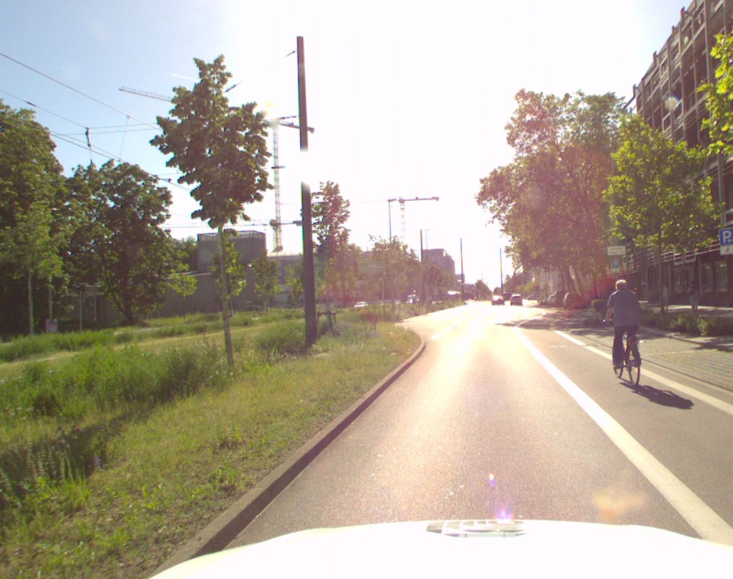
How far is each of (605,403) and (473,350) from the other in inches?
374

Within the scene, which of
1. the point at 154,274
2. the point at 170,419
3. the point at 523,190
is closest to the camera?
the point at 170,419

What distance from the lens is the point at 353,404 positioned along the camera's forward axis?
823cm

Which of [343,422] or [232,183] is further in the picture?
[232,183]

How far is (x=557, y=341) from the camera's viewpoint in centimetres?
1929

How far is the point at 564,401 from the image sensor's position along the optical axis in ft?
26.7

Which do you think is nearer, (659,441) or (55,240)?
(659,441)

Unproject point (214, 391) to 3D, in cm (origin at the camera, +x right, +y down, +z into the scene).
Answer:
(-228, 158, 987)

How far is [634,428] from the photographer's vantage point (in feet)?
20.7

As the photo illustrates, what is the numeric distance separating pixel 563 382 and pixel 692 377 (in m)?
2.35

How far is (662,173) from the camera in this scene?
20741 mm

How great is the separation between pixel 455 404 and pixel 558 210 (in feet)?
138

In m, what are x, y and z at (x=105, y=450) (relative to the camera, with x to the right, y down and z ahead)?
(-2.31, 1.46, 5.94)

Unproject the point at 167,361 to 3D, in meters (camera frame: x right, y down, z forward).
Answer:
(-3.38, 1.26, 11.26)

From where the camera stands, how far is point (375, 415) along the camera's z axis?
8045mm

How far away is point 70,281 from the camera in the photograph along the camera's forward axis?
53.4 m

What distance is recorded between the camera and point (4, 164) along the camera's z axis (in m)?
43.6

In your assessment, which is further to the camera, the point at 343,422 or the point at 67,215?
the point at 67,215

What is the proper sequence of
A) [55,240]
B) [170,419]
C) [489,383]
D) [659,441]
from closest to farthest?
[659,441]
[170,419]
[489,383]
[55,240]

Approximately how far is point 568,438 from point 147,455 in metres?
4.18

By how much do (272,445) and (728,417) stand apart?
528 cm

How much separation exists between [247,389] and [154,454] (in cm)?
414

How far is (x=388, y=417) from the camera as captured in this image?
7.93 meters
